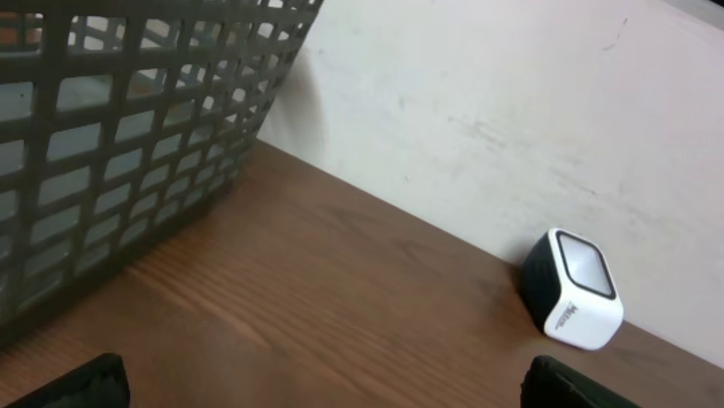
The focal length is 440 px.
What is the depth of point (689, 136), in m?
0.517
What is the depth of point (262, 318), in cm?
34.6
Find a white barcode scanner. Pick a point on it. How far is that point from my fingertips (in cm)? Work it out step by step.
Where the fingertips would meet: at (317, 379), depth ~ 9.5 cm
White barcode scanner: at (570, 297), depth ~ 48.1 cm
Ahead = object depth - fingertip depth = 48.1 - 9.5 = 38.6 cm
Right of the fingertips ~ 27.7 cm
Down from the fingertips ~ 4.7 cm
Straight-line distance = sqrt(ahead**2 + right**2 + down**2) = sqrt(38.6**2 + 27.7**2 + 4.7**2) = 47.7 cm
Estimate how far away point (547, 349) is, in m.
0.482
